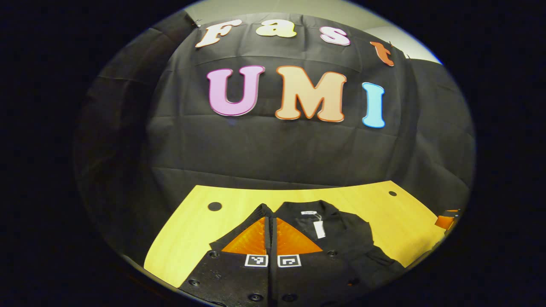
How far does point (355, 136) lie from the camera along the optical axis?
1.876 ft

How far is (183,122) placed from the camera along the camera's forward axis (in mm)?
587

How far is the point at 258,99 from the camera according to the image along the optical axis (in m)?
0.550

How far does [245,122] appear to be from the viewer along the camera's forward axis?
0.579 metres

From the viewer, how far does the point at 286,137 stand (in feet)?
1.938

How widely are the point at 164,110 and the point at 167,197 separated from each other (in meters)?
0.651

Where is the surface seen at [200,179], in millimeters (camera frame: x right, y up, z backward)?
(-407, -154, -671)

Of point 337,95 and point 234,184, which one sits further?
point 234,184

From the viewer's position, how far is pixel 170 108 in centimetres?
55.9

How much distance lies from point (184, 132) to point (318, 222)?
75.4cm

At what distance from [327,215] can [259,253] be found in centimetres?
34.9

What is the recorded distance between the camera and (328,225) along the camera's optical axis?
1.030 feet

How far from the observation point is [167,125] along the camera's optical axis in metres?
0.578

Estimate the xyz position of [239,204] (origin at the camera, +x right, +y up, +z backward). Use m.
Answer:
(-0.114, -0.194, -0.429)

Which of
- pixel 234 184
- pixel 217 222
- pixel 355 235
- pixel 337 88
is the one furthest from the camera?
pixel 234 184

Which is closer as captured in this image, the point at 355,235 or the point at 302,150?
the point at 355,235

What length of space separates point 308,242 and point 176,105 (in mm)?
848
